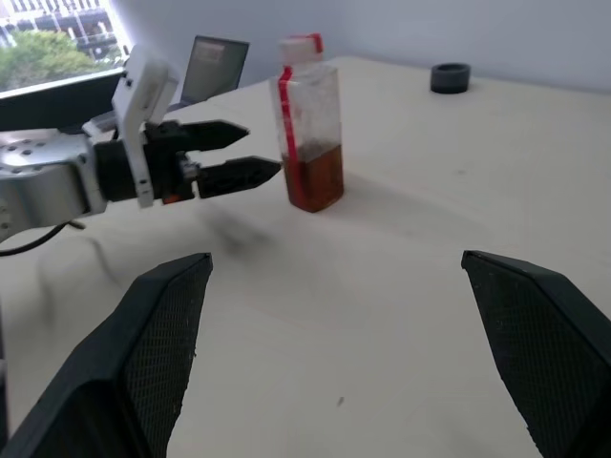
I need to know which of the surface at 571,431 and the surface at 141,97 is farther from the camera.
The surface at 141,97

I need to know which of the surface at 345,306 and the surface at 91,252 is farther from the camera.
The surface at 91,252

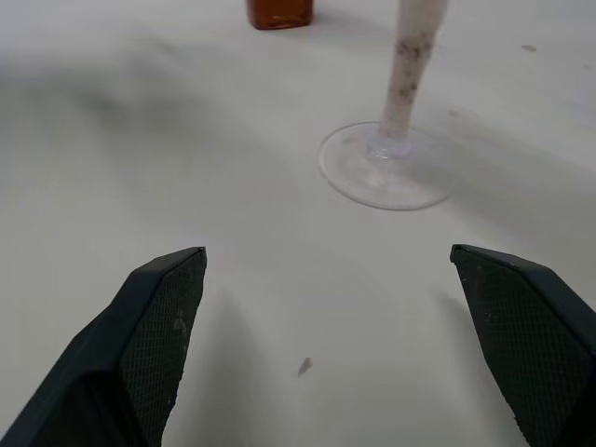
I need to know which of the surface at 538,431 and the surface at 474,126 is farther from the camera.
The surface at 474,126

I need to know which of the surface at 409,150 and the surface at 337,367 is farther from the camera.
The surface at 409,150

